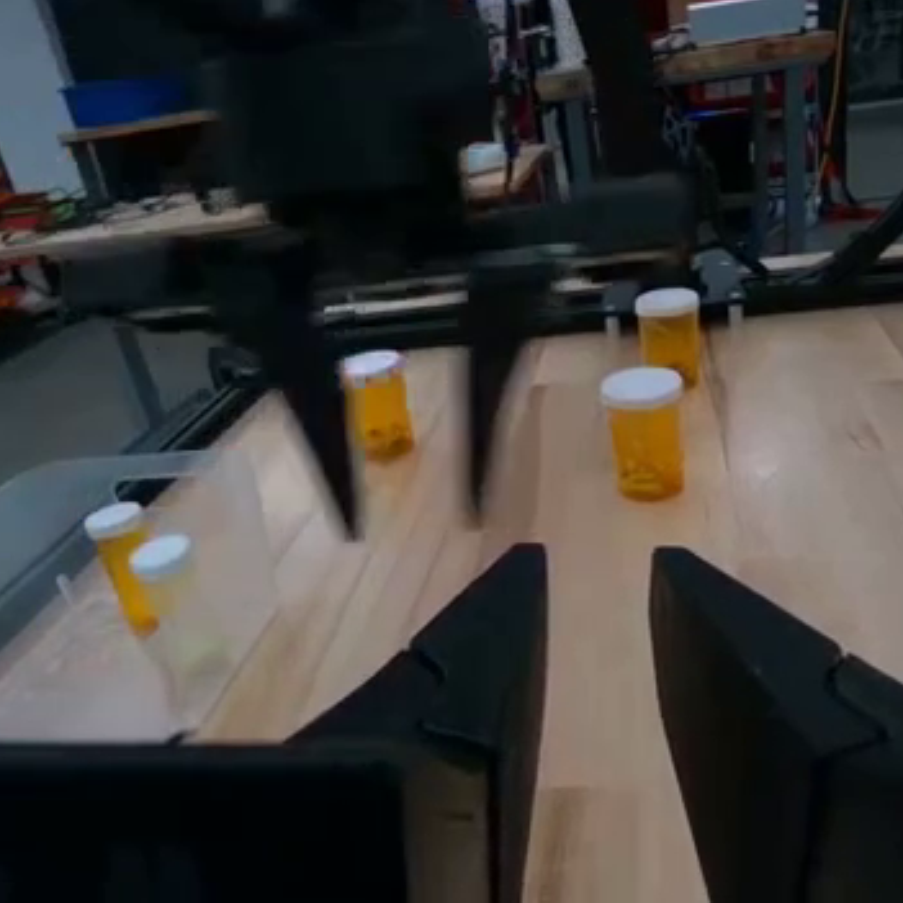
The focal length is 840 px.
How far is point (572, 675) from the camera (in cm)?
35.7
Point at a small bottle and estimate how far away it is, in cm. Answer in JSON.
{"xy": [114, 526], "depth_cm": 40.3}
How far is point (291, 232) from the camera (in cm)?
24.2
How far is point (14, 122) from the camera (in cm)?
393.3
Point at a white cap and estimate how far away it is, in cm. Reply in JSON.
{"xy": [647, 387], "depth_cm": 46.0}
